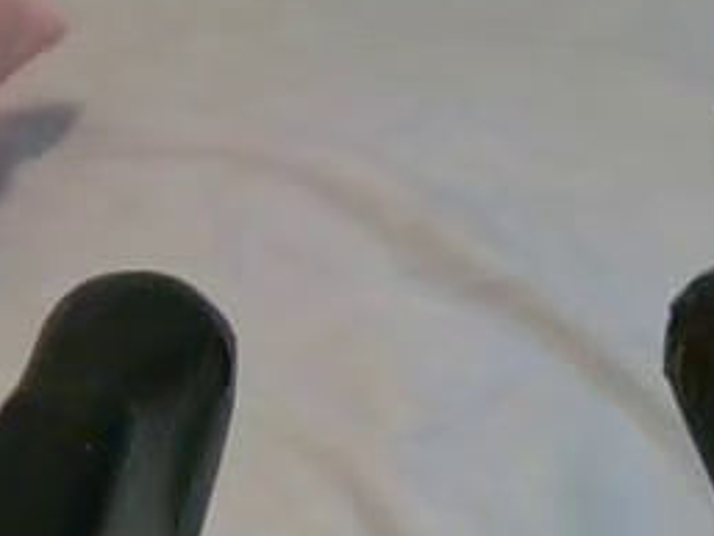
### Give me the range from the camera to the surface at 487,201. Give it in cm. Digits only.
57.5

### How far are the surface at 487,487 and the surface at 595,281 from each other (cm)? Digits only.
13.4

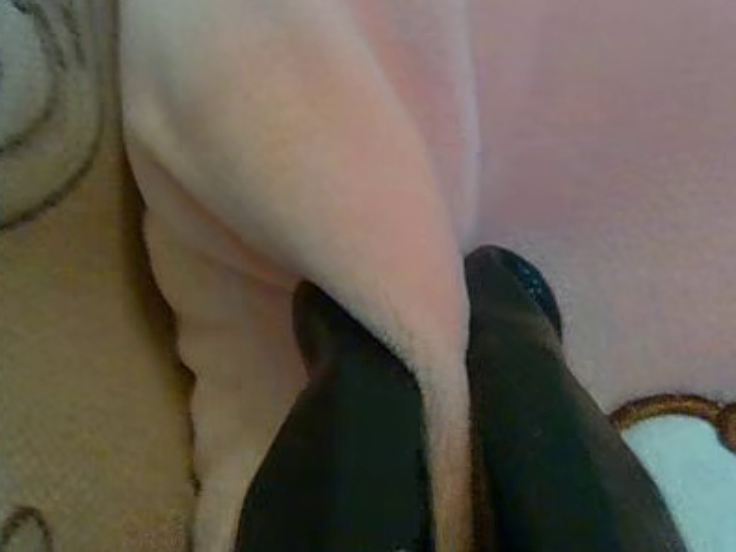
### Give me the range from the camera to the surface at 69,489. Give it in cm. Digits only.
9.4

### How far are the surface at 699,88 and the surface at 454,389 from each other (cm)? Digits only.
5.9

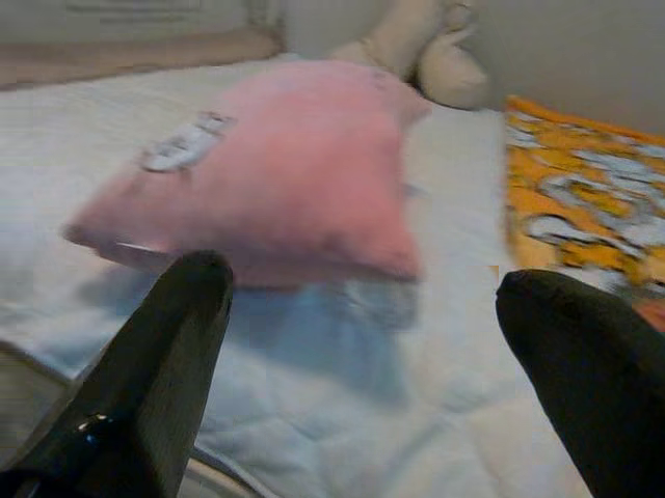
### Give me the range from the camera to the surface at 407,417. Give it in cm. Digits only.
31.7

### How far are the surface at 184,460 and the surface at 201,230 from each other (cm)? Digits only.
23.1

